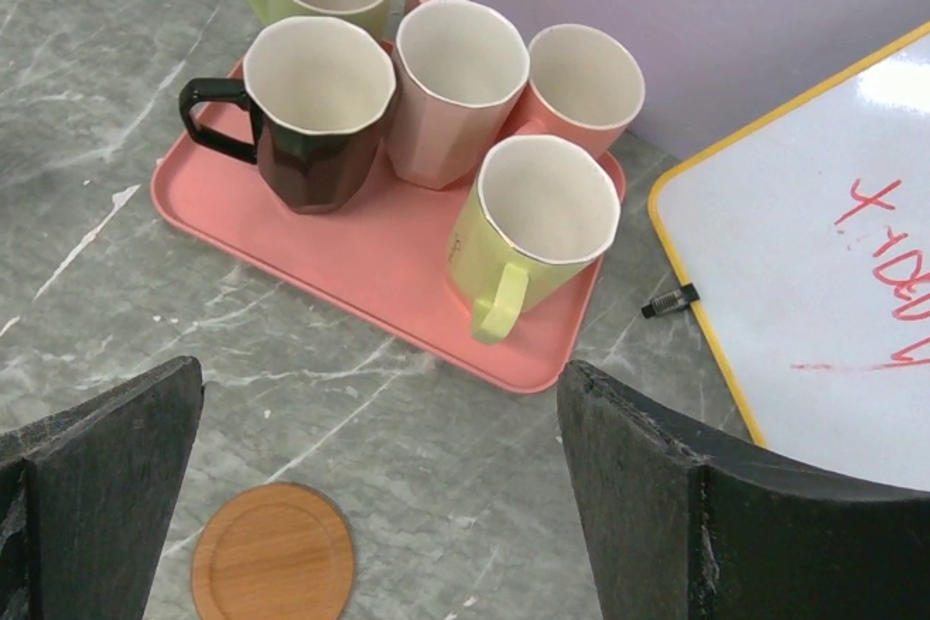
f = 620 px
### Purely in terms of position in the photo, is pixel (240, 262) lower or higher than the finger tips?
higher

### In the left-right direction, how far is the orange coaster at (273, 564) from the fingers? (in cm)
left 6.7

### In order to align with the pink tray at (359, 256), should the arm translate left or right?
left

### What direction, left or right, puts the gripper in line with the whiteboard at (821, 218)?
right

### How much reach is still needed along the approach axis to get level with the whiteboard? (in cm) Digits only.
20.2

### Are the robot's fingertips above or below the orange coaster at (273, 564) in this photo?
above

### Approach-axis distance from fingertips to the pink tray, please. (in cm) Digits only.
21.4

